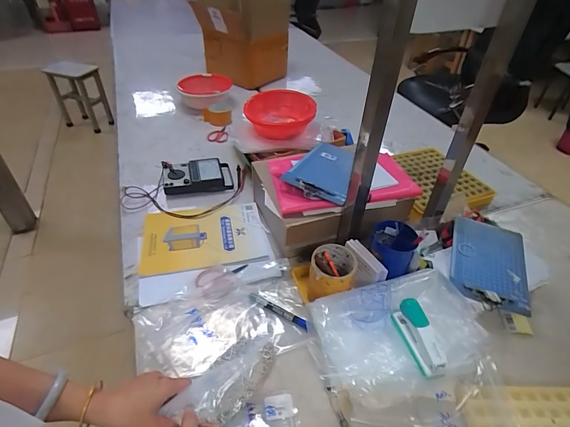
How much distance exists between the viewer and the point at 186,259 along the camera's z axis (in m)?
0.79

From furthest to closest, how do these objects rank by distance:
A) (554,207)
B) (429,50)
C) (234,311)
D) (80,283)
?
1. (429,50)
2. (80,283)
3. (554,207)
4. (234,311)

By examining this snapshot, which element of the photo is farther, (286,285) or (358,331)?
(286,285)

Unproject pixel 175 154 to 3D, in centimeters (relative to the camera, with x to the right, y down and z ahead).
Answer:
(-36.5, -19.8, 114.7)

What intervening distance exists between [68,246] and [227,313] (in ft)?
5.42

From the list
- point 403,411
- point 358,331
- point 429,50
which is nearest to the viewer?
point 403,411

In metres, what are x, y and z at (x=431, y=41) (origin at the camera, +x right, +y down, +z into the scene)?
(0.915, -1.078, 2.157)

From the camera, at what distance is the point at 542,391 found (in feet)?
1.87

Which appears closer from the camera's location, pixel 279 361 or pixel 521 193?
pixel 279 361

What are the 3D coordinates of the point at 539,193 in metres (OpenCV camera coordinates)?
(0.742, -0.057, 1.005)

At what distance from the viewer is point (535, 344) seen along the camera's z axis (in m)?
0.65

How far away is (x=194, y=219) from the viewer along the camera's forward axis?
0.89 metres

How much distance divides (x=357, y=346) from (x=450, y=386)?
0.506 feet

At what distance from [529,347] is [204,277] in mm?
646

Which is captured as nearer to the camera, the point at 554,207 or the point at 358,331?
the point at 358,331

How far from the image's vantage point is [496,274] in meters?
0.70

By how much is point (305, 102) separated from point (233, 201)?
39.9 centimetres

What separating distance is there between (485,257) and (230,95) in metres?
1.19

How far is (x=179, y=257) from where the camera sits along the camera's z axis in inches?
31.01

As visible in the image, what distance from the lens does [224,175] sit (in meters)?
1.03

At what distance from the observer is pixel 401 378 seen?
1.774ft

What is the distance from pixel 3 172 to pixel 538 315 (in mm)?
2129

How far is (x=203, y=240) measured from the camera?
0.83 metres
